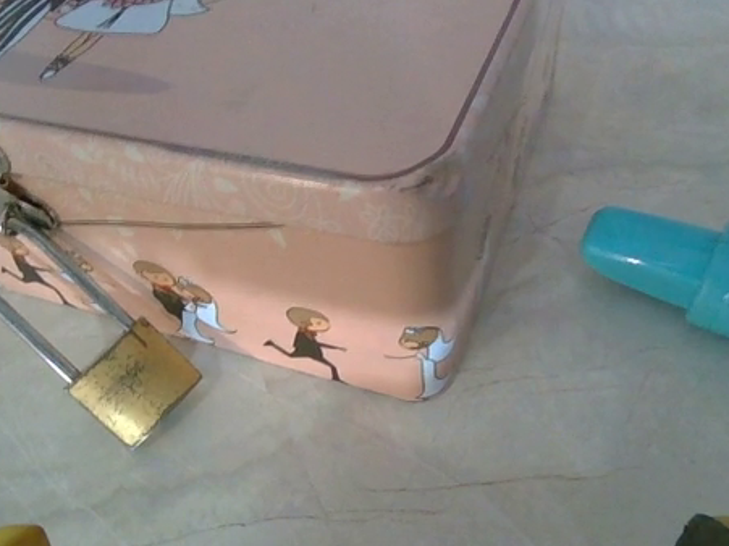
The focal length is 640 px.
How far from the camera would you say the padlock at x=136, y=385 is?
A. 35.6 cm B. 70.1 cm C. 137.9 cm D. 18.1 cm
D
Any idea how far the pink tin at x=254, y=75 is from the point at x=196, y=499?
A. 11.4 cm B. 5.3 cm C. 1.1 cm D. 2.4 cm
A
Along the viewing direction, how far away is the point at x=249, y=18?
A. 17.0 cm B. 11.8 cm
A
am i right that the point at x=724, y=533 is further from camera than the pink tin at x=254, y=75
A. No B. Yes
A
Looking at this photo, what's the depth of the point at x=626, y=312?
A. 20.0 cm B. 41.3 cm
A
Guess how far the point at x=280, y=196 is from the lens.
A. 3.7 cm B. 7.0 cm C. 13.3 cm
C
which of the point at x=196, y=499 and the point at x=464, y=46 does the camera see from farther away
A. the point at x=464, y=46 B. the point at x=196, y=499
B
